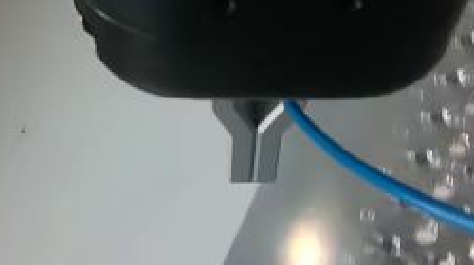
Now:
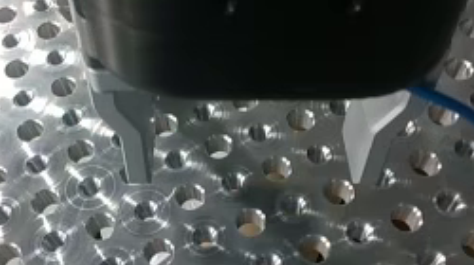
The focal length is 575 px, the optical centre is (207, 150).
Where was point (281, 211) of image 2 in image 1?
out of view
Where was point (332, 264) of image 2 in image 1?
out of view
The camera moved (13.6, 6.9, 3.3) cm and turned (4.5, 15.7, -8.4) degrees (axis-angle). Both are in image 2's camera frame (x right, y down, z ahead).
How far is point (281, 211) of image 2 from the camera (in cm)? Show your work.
Same point in image 1: out of view, so can't triangulate
Depth ~ 17.2 cm
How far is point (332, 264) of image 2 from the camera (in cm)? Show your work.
Same point in image 1: out of view, so can't triangulate
Depth ~ 16.2 cm
